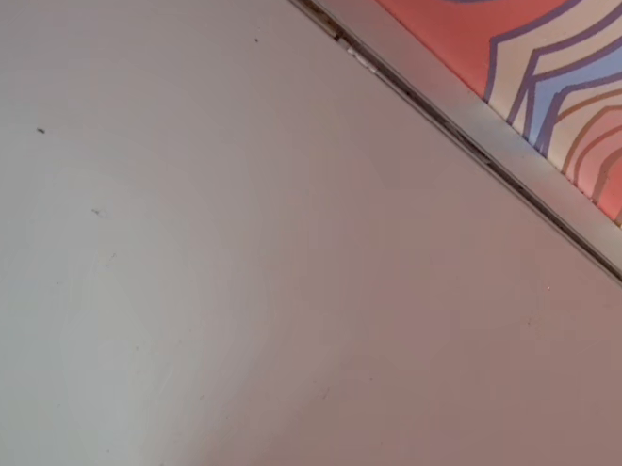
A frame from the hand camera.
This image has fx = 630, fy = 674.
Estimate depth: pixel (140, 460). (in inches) Estimated at 8.5 inches.
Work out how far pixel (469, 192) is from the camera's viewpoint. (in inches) The camera is 10.6 inches from pixel (469, 192).
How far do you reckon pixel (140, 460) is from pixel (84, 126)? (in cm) Close to 9.7 centimeters.
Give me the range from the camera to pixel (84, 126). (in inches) Depth: 9.0 inches.
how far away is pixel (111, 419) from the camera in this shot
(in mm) Pixel (111, 419) sits about 215 millimeters away.
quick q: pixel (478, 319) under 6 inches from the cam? no
